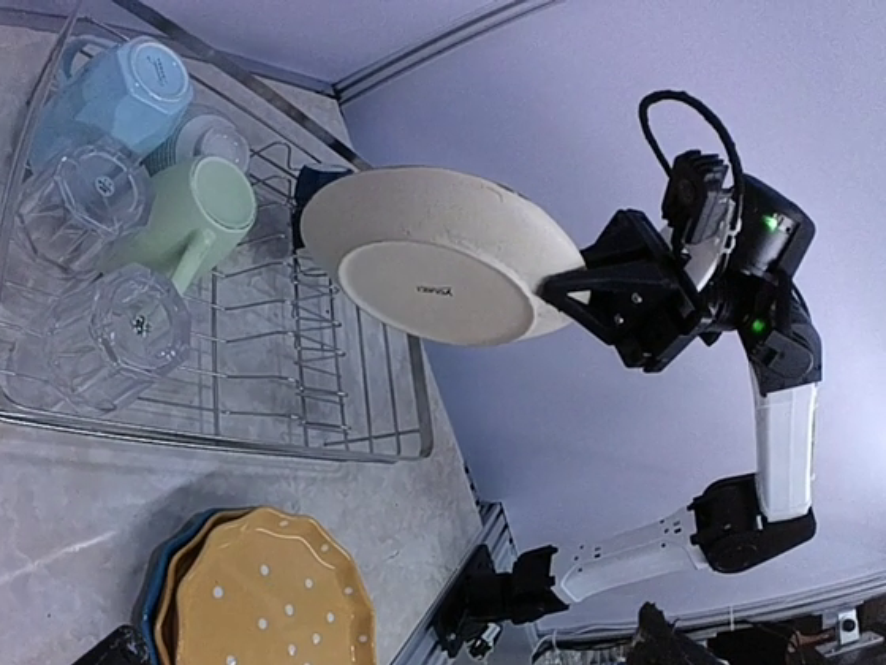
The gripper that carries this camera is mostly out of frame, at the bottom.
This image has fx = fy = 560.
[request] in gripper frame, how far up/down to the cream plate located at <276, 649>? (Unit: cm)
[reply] The gripper's vertical error to the cream plate located at <276, 649>, expressed in its own frame, is 26 centimeters down.
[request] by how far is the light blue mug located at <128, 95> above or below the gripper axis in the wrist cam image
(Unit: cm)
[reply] Should be 12 centimeters up.
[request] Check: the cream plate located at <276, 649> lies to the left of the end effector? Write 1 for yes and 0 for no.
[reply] 1
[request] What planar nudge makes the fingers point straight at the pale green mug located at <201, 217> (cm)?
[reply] Jog 11 centimeters to the left and 4 centimeters up.
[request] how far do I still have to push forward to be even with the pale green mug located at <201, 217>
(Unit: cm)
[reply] Roughly 27 centimeters.
